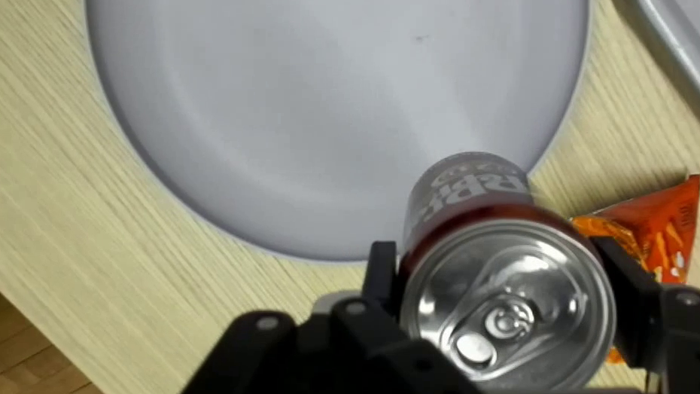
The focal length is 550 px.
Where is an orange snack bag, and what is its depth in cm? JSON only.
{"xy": [652, 221], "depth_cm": 29.1}
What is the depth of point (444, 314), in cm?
14.3
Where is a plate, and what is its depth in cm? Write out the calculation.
Pixel: (311, 67)
Opposite edges: (108, 102), (569, 102)
Span in the image = 569 − 108 = 461 px
Physical span ≈ 25.3 cm
Distance from the camera = focal length × physical span ÷ span in the image = 550 × 25.3 ÷ 461 = 30.2 cm
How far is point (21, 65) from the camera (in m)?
0.309
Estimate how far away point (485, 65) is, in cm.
30.5
